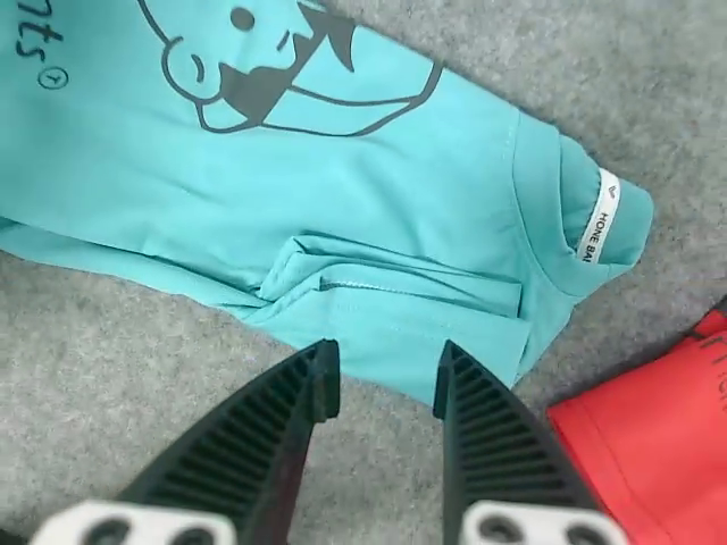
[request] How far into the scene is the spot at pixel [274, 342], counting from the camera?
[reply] 0.256 meters
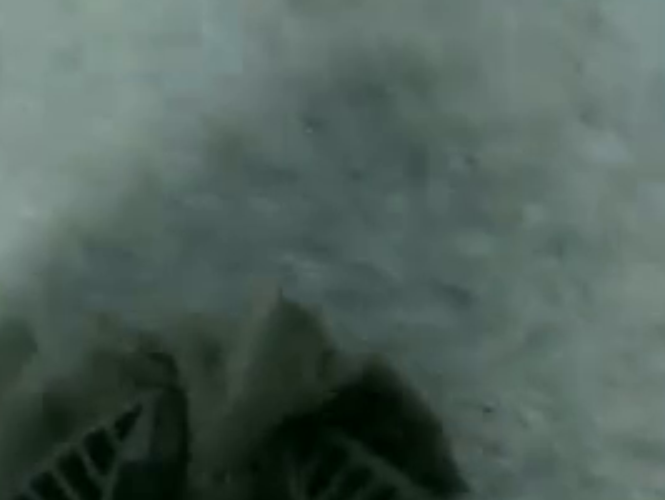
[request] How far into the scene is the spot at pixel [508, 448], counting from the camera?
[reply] 0.251 meters
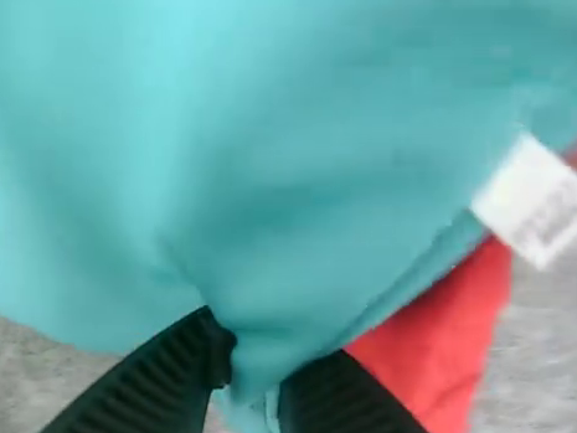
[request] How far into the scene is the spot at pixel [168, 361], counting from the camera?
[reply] 0.106 meters
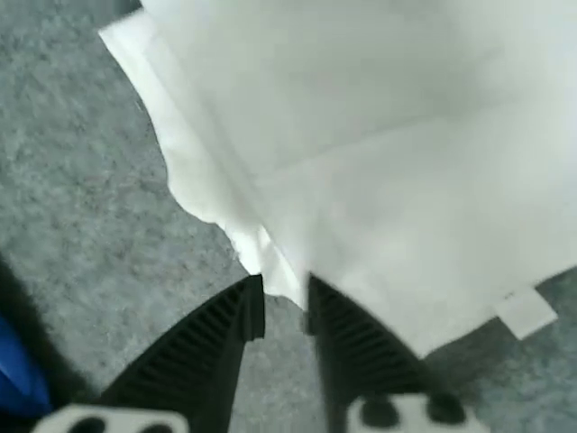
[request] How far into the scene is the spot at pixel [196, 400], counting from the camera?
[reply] 0.081 meters
